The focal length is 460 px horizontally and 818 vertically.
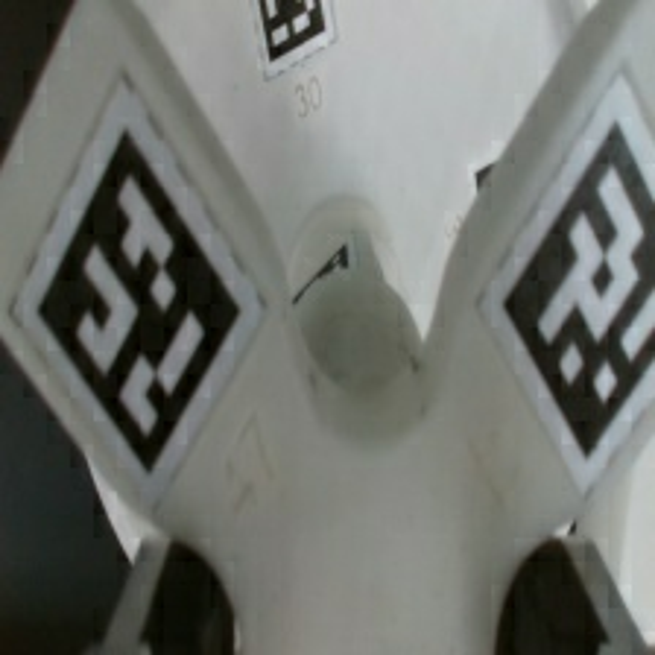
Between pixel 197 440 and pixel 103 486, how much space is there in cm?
13.4

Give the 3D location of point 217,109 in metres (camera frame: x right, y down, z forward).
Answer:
(-0.041, -0.042, 0.164)

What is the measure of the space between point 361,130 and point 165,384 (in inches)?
4.58

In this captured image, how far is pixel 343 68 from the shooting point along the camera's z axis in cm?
16.2

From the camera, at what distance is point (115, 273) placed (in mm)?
60

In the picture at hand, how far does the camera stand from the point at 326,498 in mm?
68

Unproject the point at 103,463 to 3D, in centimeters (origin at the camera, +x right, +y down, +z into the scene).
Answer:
(-3.2, 1.1, 6.6)

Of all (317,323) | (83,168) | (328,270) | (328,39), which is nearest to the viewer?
(83,168)

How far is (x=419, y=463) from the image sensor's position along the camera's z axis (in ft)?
0.220

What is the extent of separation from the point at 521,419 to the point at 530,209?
17 mm

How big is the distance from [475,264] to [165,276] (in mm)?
41

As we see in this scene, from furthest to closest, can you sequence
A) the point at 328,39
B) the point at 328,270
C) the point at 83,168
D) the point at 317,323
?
1. the point at 328,39
2. the point at 328,270
3. the point at 317,323
4. the point at 83,168

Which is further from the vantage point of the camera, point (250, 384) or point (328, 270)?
point (328, 270)

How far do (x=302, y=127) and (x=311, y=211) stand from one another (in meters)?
0.018

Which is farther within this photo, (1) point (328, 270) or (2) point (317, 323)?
(1) point (328, 270)

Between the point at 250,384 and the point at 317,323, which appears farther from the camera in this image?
the point at 317,323

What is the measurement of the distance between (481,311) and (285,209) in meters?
0.118

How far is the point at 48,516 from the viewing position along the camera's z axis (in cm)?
19.9

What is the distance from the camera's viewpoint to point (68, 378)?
0.206ft

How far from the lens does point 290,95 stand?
0.163m

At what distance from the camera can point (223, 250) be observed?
6.0 centimetres

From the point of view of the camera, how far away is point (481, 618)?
0.073 meters

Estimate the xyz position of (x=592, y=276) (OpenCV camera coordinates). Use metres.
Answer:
(0.034, -0.003, 0.061)
